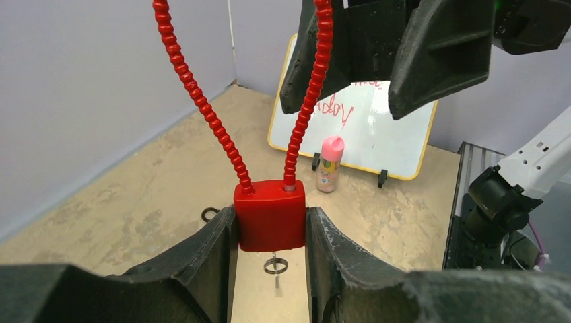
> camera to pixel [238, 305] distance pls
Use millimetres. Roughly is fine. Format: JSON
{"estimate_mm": 442}
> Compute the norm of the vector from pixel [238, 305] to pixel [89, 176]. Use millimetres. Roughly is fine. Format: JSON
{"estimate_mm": 457}
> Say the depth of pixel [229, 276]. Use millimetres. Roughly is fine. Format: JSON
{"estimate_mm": 114}
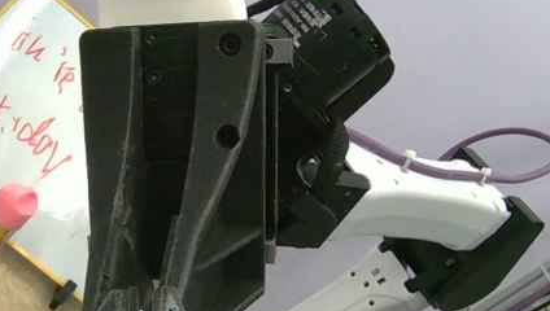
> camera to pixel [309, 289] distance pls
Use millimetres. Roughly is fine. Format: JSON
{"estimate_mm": 871}
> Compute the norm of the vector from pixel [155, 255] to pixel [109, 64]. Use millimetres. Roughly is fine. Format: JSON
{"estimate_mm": 70}
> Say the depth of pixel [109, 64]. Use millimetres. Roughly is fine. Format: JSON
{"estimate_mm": 194}
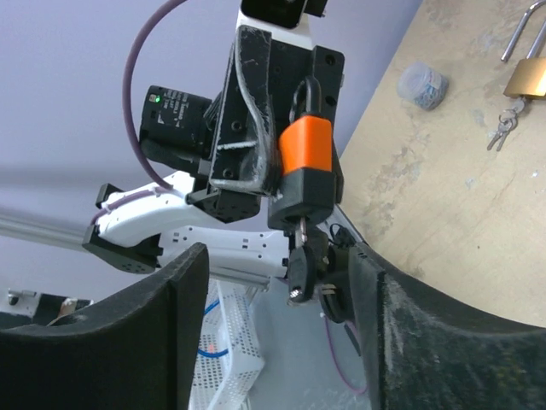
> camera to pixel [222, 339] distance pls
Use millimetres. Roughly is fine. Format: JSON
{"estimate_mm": 1076}
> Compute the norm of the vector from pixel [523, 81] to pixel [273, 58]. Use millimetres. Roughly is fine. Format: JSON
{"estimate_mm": 363}
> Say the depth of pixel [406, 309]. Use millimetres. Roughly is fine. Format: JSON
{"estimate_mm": 82}
